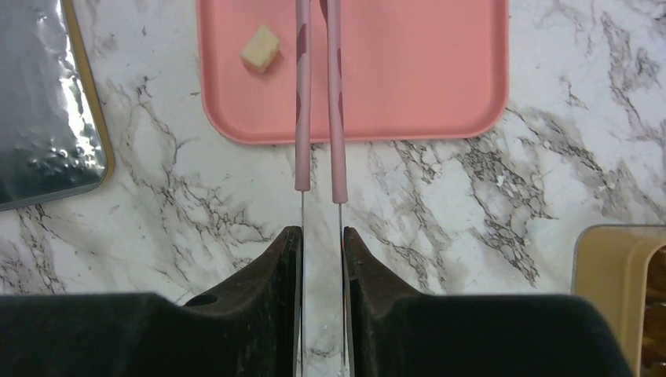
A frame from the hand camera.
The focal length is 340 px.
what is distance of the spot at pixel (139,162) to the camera 9.8 inches
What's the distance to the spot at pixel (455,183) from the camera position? 10.5 inches
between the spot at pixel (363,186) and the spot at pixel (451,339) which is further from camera the spot at pixel (363,186)
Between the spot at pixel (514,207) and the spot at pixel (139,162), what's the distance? 11.4 inches
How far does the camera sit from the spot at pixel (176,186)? 9.9 inches
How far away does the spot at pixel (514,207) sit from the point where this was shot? 10.6 inches
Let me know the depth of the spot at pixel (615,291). 9.4 inches
